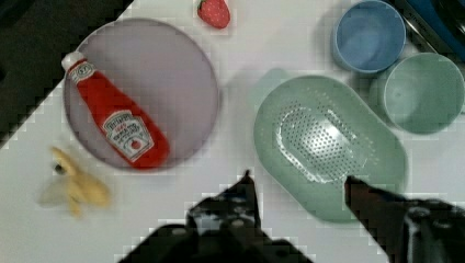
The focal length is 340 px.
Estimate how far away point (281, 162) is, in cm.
53.8
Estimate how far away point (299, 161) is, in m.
0.540
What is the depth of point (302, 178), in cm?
53.7
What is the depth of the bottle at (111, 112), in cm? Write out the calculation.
Actual size ~ 6.1 cm
Endpoints: (97, 126), (127, 97)
Size in pixels = sqrt((127 - 97)**2 + (126 - 97)**2) = 42 px
Depth = focal length * actual size / size in pixels = 340 * 6.1 / 42 = 49.4 cm
